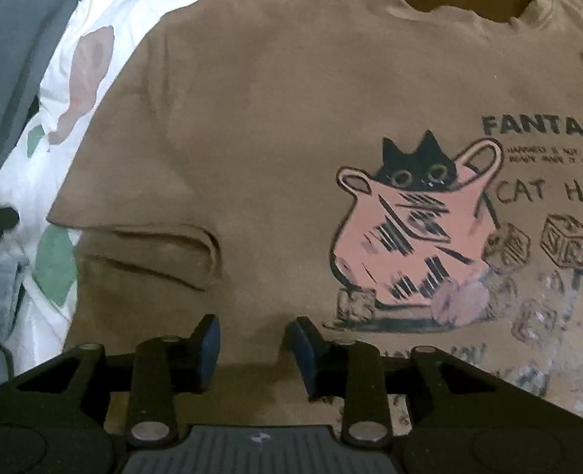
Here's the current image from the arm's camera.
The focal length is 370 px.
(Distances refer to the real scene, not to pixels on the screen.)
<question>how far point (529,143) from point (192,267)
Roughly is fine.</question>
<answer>21 centimeters</answer>
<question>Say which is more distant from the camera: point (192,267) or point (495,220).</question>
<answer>point (192,267)</answer>
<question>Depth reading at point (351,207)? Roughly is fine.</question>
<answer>19 centimeters</answer>
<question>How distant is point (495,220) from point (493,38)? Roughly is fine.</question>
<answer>16 centimeters</answer>
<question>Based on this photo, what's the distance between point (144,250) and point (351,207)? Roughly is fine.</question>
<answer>12 centimeters</answer>
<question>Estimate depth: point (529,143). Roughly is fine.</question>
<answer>18 centimeters</answer>
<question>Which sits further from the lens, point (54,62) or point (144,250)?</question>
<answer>point (54,62)</answer>
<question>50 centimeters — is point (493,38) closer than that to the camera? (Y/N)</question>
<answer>Y</answer>
